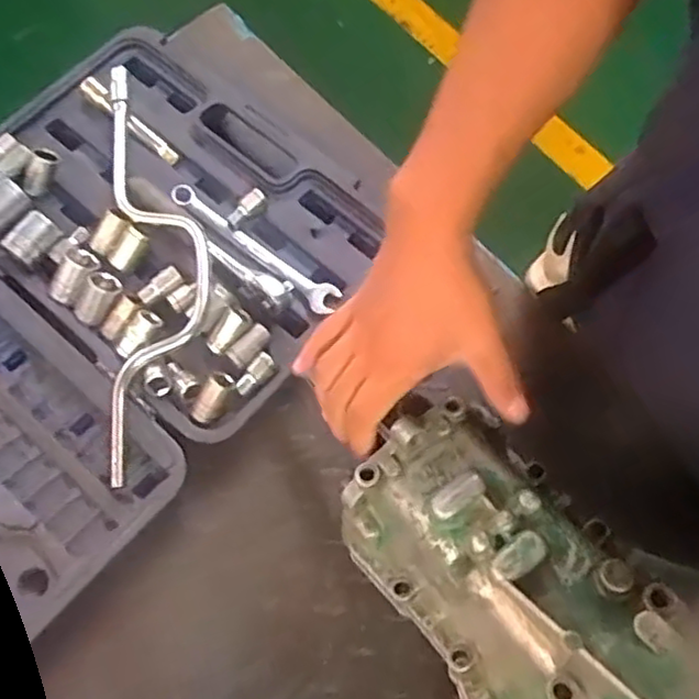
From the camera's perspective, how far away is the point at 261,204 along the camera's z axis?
686 mm

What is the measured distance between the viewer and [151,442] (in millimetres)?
599

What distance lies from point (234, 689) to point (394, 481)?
0.822 ft

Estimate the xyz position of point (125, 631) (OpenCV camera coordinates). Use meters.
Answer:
(-0.181, 0.228, 0.588)

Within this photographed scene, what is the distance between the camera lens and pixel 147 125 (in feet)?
2.428

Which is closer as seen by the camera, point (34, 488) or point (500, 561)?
point (500, 561)

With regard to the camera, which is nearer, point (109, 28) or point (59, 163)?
point (59, 163)

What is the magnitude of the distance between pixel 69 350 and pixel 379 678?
38.1cm

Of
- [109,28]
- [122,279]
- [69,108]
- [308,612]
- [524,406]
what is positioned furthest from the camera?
[109,28]

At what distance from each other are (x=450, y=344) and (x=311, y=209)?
1.040 ft

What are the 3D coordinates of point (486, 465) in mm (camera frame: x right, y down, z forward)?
(83, 71, 442)

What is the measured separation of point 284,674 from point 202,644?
0.229 ft

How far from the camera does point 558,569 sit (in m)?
0.401

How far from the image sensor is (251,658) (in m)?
0.578

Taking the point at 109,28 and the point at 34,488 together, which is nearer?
the point at 34,488

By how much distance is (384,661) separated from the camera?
57.4 cm

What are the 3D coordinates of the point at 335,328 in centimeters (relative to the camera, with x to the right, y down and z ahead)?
(-0.9, -1.4, 47.5)

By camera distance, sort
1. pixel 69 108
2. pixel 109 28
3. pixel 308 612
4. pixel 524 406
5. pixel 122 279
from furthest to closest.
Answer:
1. pixel 109 28
2. pixel 69 108
3. pixel 122 279
4. pixel 308 612
5. pixel 524 406

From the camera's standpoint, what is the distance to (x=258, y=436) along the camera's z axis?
63.4 centimetres

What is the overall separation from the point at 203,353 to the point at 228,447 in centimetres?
8.5

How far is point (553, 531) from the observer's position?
1.346ft

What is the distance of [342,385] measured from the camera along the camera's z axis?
0.463m

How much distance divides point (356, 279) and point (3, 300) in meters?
0.323
